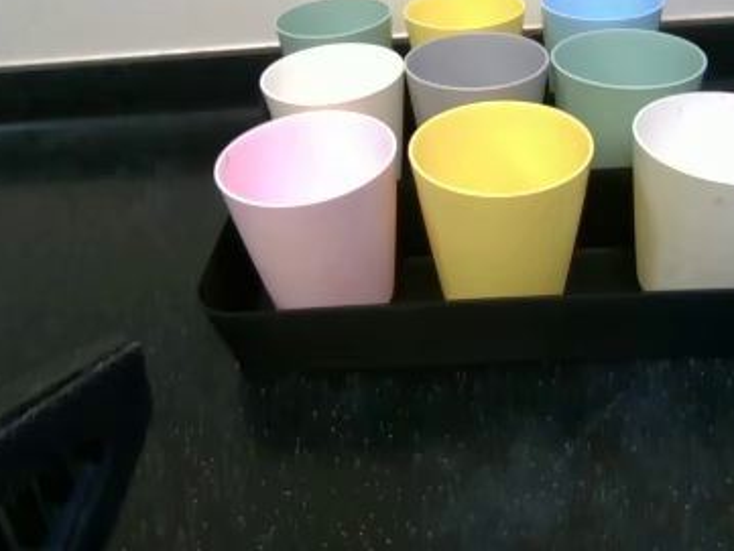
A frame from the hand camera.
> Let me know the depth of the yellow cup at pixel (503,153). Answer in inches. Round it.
12 in
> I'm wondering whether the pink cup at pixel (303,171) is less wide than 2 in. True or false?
false
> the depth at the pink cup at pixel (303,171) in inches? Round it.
12 in
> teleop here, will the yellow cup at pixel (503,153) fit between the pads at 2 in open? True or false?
false
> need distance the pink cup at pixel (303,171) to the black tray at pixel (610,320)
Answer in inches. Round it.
6 in
